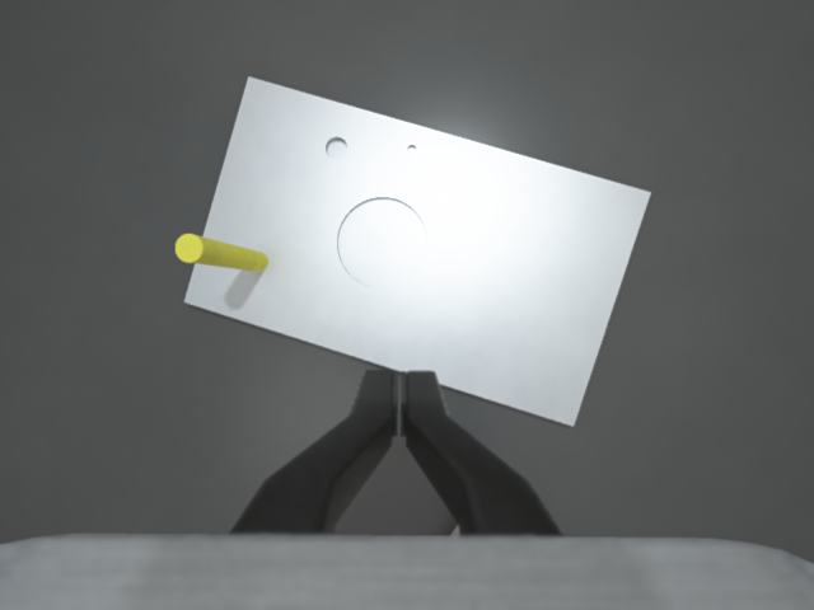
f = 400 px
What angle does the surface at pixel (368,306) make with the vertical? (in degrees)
Approx. 90 deg
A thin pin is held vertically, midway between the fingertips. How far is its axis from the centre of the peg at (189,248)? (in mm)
Approx. 85 millimeters
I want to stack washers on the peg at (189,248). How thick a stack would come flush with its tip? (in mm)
Approx. 56 millimeters
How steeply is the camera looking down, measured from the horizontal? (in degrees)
Approx. 86 deg
